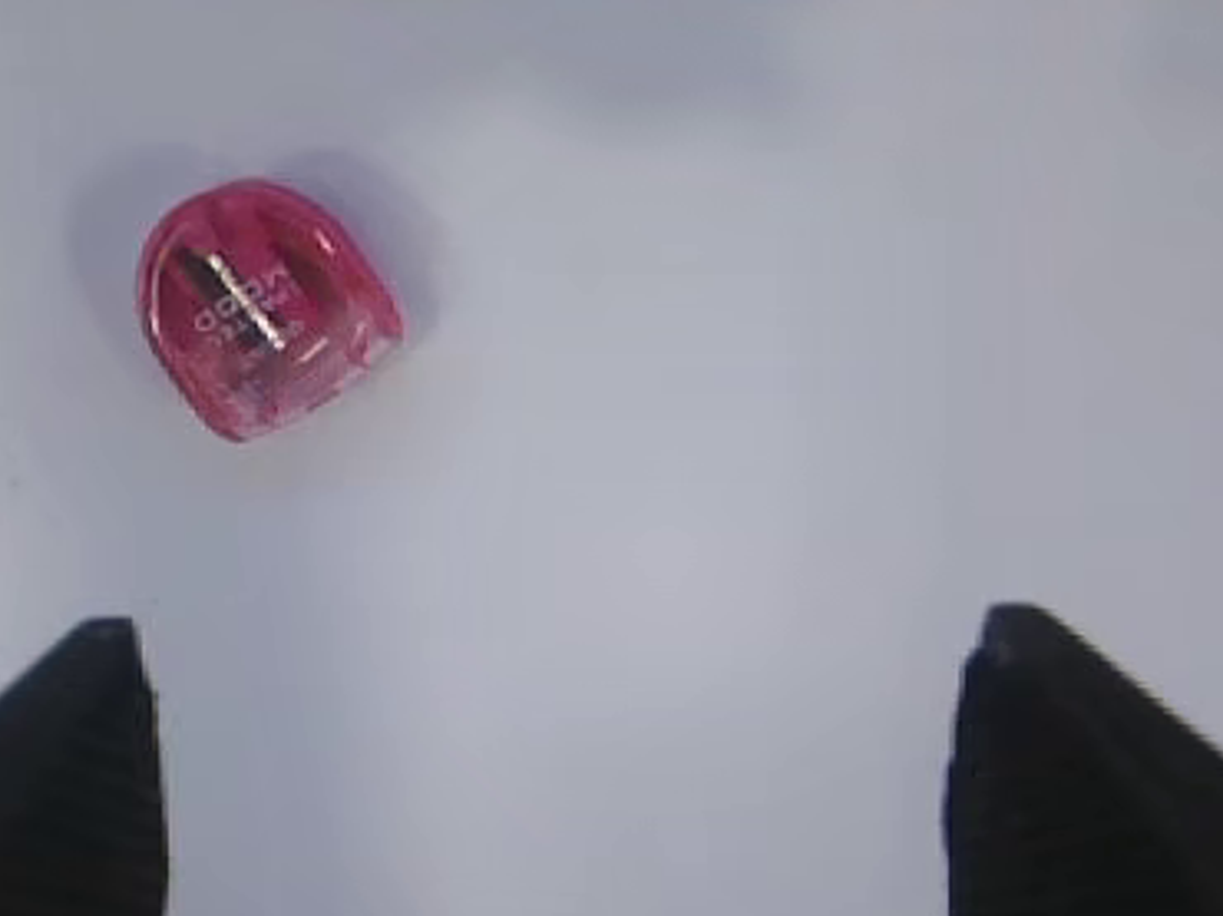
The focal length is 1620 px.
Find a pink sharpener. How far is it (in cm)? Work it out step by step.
Location: (266, 312)
Edges: (189, 198), (324, 402)
Span in pixels = sqrt((324 - 189)^2 + (402 - 198)^2) = 245 px
Physical span: about 4.0 cm
Depth = focal length * physical span / span in pixels = 1620 * 4.0 / 245 = 26.4 cm
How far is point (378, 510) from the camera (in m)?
0.29
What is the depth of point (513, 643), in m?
0.29
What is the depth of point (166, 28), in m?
0.28
